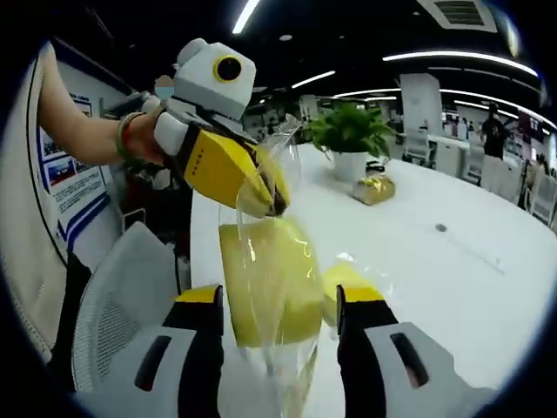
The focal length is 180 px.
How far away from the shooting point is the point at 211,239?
48.8 cm

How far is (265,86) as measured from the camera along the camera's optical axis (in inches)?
192.79

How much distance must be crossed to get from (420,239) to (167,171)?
1.307 meters

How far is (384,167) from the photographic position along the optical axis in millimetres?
796

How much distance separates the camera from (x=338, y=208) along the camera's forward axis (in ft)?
1.792

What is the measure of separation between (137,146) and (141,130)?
0.91 inches

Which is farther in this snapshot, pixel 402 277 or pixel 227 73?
pixel 402 277

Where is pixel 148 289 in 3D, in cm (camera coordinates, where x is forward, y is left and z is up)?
(23.4, 22.6, -14.4)

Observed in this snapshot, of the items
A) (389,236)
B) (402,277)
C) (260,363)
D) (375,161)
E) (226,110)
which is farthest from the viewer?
(375,161)

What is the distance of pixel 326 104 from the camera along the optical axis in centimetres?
497.1

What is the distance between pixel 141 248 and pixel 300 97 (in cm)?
596.6

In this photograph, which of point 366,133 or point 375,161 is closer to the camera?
point 366,133

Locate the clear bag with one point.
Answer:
[274, 287]

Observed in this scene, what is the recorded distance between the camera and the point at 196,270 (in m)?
0.377

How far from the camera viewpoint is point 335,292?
239 millimetres

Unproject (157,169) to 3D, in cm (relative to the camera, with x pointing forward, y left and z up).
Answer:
(103.4, 82.4, 25.0)

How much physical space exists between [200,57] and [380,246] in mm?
444

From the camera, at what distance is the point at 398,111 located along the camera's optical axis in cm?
378.3
